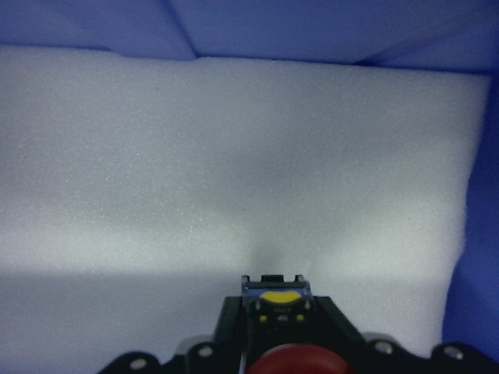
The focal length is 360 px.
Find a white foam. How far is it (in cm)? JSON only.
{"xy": [160, 181], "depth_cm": 18.2}
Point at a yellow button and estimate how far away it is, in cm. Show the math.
Location: (273, 296)
Edge pixels: (261, 298), (301, 296)
Apparent size = √((301 - 261)² + (298 - 296)²) = 40 px
True size ≈ 1.6 cm
Distance from the camera = focal length × true size / apparent size = 360 × 1.6 / 40 = 14.4 cm
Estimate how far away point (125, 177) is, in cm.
18.1
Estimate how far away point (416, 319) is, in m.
0.200
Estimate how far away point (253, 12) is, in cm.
11.3
